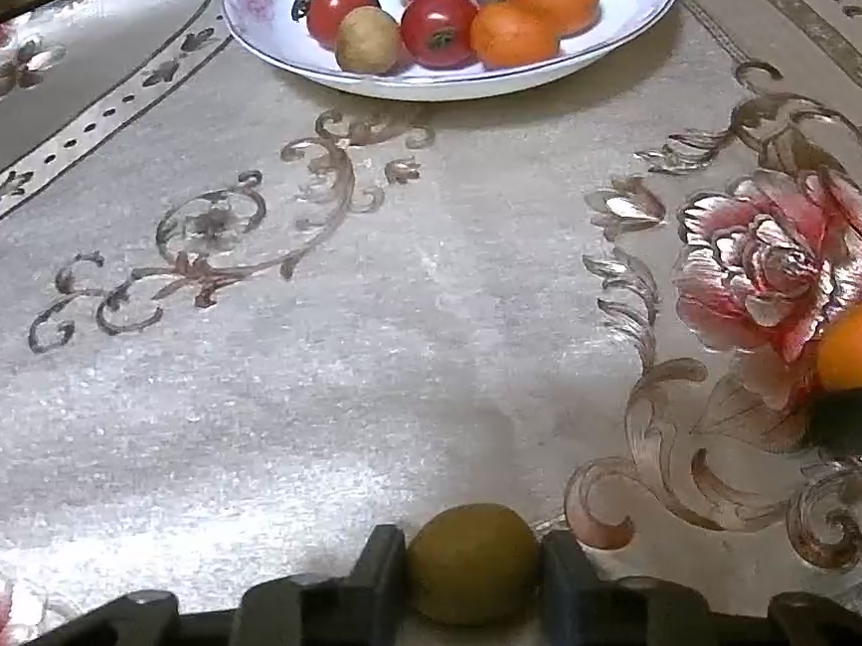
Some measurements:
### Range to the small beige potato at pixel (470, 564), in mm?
141 mm

